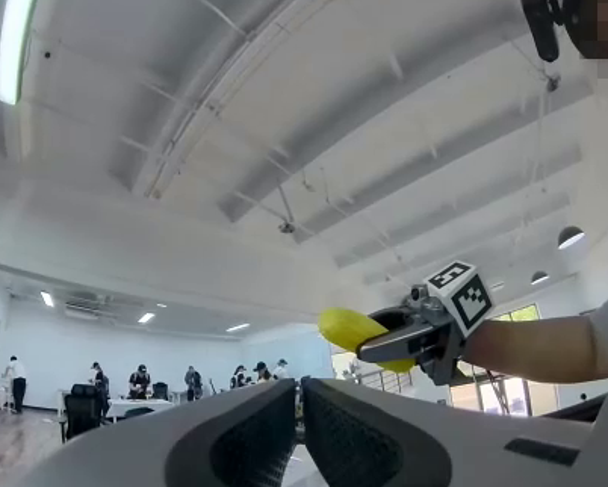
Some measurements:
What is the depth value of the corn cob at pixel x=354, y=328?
Around 0.9 ft.
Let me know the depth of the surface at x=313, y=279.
Around 15.3 ft.
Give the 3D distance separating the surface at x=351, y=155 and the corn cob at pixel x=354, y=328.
Around 10.0 ft.
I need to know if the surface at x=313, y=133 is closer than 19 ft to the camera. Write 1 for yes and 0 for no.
1
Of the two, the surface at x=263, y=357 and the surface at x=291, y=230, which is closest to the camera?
The surface at x=291, y=230.
